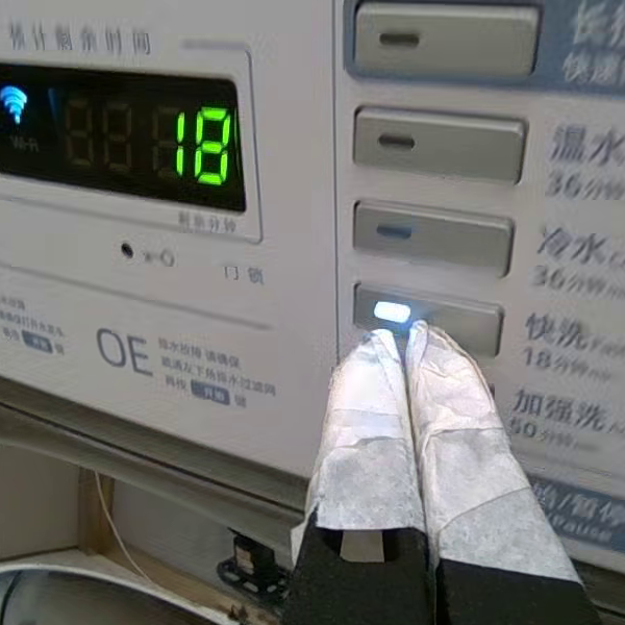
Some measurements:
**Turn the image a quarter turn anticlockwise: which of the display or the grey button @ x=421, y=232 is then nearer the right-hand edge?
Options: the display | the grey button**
the grey button

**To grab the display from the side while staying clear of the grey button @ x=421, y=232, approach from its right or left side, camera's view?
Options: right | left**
left

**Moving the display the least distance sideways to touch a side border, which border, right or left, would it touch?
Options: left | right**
left

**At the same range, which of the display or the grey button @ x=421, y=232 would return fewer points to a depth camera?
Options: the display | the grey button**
the grey button

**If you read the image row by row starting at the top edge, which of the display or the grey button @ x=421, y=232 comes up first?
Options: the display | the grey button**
the display

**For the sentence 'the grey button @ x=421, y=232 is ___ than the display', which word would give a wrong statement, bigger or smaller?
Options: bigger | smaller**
bigger

